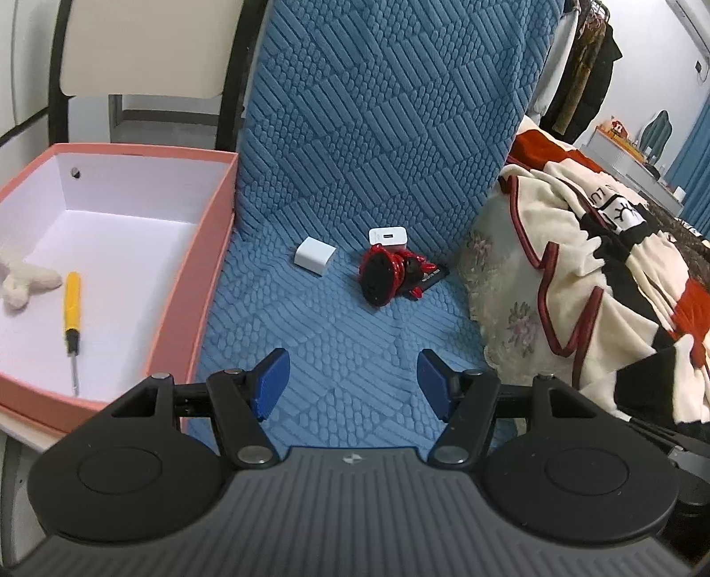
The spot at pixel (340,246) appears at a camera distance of 50 cm.
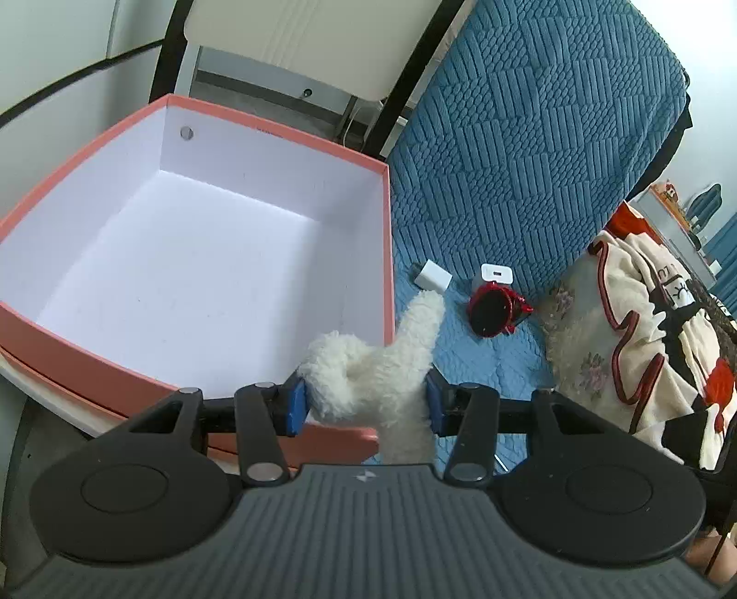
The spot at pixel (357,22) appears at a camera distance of 32 cm.
